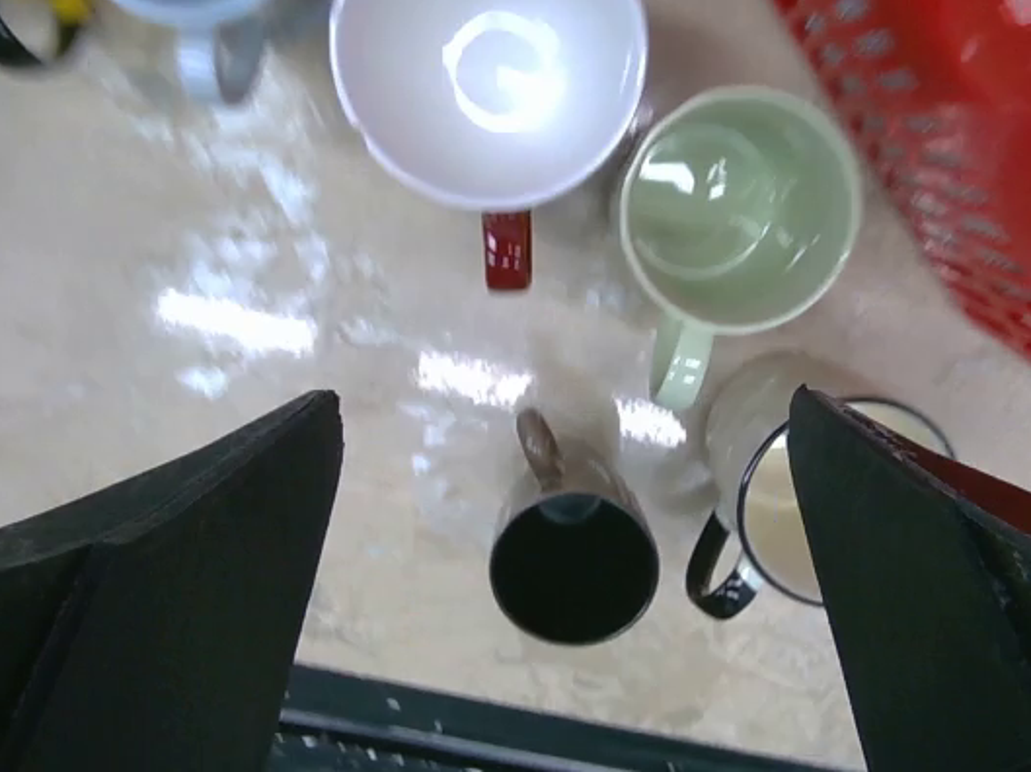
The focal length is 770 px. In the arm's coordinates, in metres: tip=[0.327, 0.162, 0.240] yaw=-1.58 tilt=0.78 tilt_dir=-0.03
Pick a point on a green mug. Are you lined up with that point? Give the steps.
Green mug: pixel (739, 205)
Spot straight below the gripper: (561, 310)
Gap right in the picture ≈ 0.084 m
Gap up in the picture ≈ 0.050 m
Picture right, in the arm's axes = (cos(yaw), sin(yaw)) = (cos(-1.58), sin(-1.58)) = (-0.009, -1.000)
Picture up, in the arm's axes = (-sin(yaw), cos(yaw)) = (1.000, -0.009)
Move = gap right × picture right + gap up × picture up = 0.084 × (-0.009, -1.000) + 0.050 × (1.000, -0.009) = (0.049, -0.084) m
Target = tip + move = (0.327, 0.162) + (0.049, -0.084) = (0.376, 0.078) m
Length of the move = √(0.049² + (-0.084)²) = 0.097 m
Lined up (within 0.02 m)? 0.097 ≥ 0.02, so no
